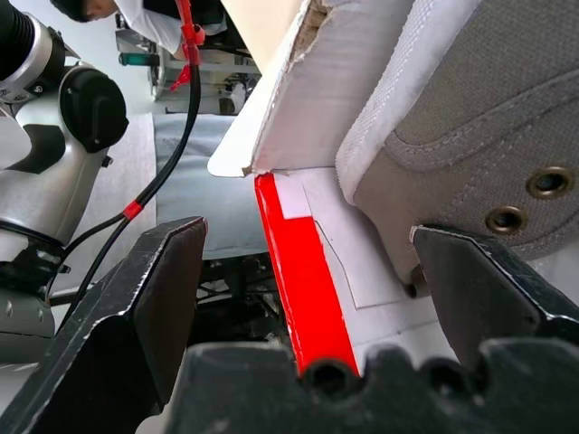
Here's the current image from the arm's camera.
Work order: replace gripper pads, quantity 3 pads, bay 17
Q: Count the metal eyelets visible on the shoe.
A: There are two metal eyelets visible on the shoe.
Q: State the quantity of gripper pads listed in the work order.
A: 3 pads
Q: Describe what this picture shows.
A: A gripper's dark jaws are open near a grey-brown shoe and white cardboard with a red strip along its edge, with a robot arm and cables at the left and part of a person in the background.
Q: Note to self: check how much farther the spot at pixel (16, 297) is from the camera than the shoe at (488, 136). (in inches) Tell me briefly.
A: Roughly 6.7 in farther from the camera.
